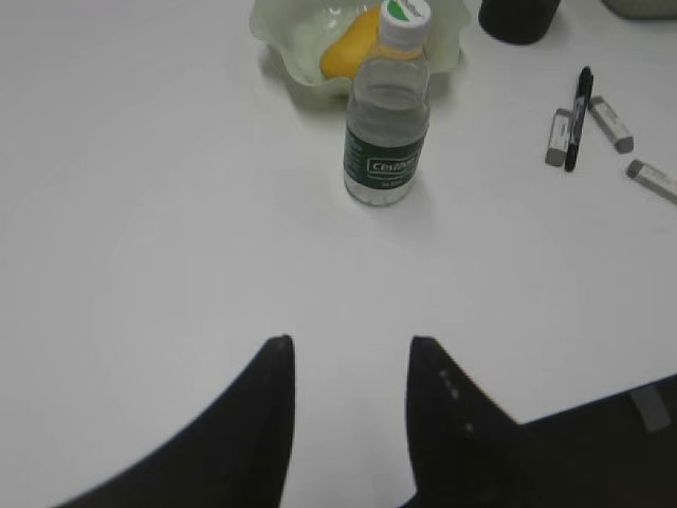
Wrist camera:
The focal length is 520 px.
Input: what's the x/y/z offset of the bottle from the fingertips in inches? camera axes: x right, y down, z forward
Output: (1.3, -4.6, 9.2)
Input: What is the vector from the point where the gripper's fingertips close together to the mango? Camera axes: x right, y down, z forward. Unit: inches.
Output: (0.0, -7.6, 14.2)
